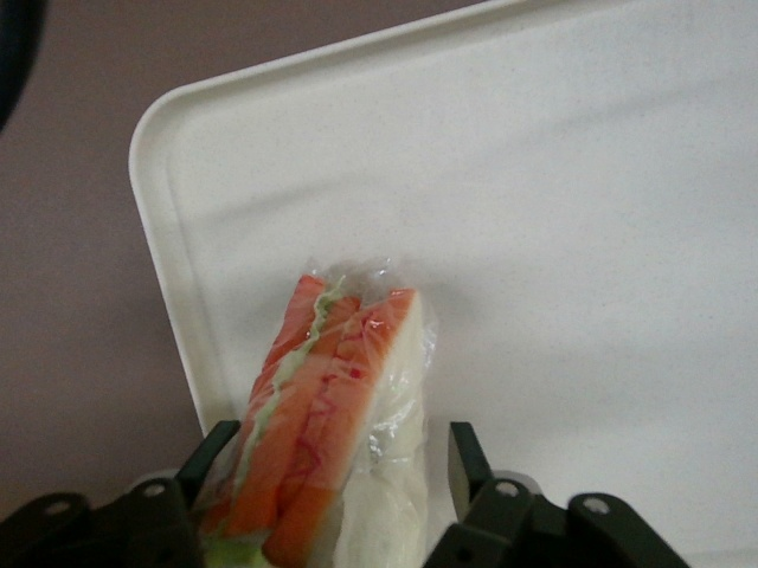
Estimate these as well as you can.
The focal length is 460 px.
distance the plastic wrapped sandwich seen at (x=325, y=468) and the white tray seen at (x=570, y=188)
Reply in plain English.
Approximately 144 mm.
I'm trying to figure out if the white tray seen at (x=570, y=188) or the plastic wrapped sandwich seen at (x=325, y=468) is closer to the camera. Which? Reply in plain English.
Should be the plastic wrapped sandwich.
